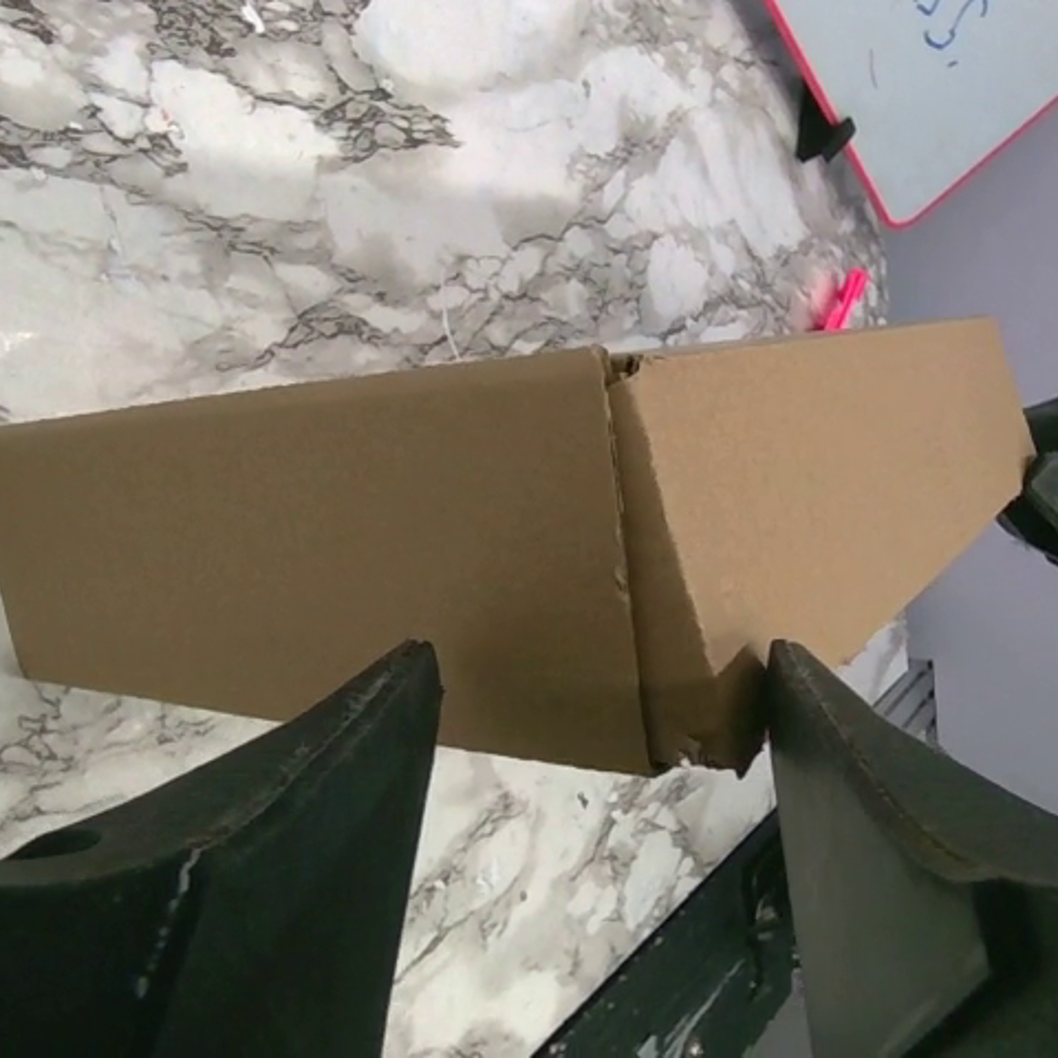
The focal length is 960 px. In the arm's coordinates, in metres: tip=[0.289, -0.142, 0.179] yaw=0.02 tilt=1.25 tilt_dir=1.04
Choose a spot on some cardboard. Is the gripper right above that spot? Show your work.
Cardboard: pixel (591, 516)
Where the gripper would land: (597, 661)
Gap right in the picture ≈ -0.016 m
Gap up in the picture ≈ 0.021 m
Picture right, in the arm's axes = (cos(yaw), sin(yaw)) = (cos(0.02), sin(0.02)) = (1.000, 0.020)
Picture up, in the arm's axes = (-sin(yaw), cos(yaw)) = (-0.020, 1.000)
Move = gap right × picture right + gap up × picture up = -0.016 × (1.000, 0.020) + 0.021 × (-0.020, 1.000) = (-0.016, 0.021) m
Target = tip + move = (0.289, -0.142) + (-0.016, 0.021) = (0.273, -0.121) m
Length of the move = √((-0.016)² + 0.021²) = 0.026 m
Lined up (within 0.02 m)? 0.026 ≥ 0.02, so no
